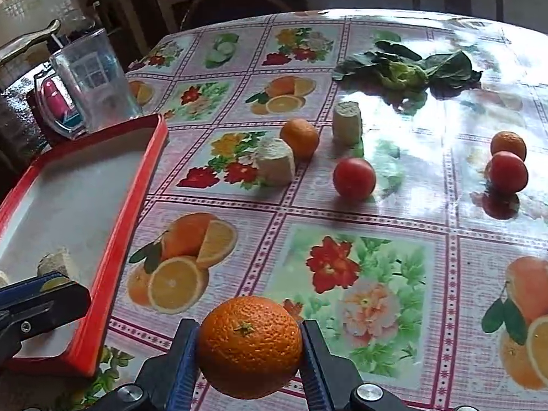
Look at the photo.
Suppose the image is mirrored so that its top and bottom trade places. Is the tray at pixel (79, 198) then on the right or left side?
Left
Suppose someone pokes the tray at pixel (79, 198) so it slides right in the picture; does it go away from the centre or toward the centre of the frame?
Toward the centre
